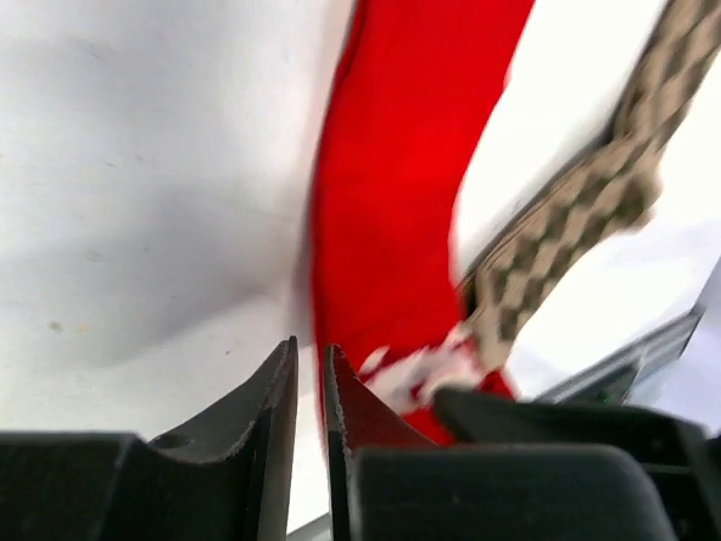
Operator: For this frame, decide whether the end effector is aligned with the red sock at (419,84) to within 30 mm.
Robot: no
